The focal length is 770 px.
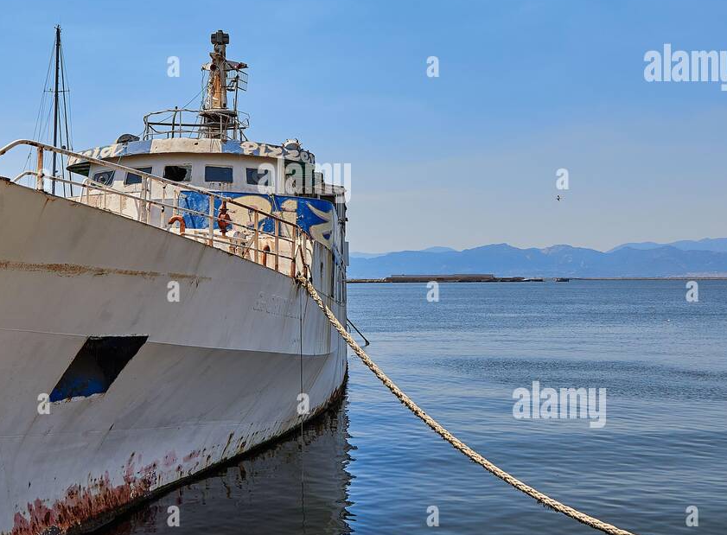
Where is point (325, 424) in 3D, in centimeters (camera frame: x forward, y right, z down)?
(1779, -89, 358)

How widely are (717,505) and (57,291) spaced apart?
9892 mm

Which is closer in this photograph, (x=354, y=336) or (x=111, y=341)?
(x=111, y=341)

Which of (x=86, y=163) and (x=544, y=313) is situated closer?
(x=86, y=163)

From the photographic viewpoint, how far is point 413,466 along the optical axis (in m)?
14.4

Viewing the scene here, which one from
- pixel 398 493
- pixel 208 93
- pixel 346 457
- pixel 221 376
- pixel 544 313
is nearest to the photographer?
pixel 221 376

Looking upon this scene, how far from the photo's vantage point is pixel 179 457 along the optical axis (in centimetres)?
1028

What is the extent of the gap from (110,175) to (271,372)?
5.76 m

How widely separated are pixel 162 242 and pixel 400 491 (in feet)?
20.3

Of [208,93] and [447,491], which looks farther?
[208,93]

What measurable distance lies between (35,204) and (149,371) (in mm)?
2655

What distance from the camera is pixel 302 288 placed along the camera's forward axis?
12411 mm

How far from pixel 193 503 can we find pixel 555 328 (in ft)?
161

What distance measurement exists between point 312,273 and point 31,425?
20.3ft

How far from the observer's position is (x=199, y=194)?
13862 millimetres

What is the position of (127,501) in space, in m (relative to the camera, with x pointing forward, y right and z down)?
(9.32, -2.87, 2.84)

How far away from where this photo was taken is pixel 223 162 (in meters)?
15.0

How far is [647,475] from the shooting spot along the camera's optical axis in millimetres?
13799

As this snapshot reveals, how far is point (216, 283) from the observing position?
379 inches

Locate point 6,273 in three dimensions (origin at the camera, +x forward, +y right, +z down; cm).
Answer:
(732, -350, 6)

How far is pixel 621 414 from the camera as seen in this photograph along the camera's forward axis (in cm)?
2022

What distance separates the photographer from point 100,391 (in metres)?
8.55

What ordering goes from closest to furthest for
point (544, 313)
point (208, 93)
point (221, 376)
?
point (221, 376), point (208, 93), point (544, 313)
